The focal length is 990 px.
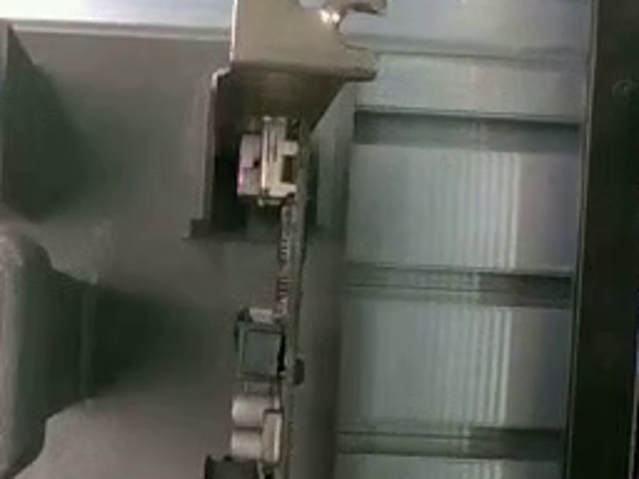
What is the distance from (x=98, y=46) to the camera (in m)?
0.248

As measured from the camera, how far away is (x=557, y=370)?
258mm

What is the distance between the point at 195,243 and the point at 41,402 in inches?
5.33

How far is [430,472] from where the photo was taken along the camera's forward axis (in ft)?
0.829

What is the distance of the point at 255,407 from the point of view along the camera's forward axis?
0.172 meters

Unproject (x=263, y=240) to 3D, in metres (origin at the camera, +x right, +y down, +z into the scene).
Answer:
(-0.014, 0.001, 0.245)

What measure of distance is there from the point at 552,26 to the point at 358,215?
0.229 ft

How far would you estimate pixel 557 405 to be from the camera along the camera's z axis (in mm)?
257

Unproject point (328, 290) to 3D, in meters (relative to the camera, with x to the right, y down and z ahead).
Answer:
(0.002, 0.013, 0.249)

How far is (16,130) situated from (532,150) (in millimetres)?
130

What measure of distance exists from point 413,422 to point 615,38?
4.12 inches

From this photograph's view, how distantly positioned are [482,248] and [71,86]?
0.112 meters

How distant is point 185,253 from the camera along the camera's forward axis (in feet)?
0.803

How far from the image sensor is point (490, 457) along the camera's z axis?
255 mm

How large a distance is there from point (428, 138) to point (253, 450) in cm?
11.6

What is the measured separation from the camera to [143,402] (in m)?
0.240

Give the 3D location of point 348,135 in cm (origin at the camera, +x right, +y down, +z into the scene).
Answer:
(0.7, -2.5, 25.4)

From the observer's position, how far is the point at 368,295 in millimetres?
255
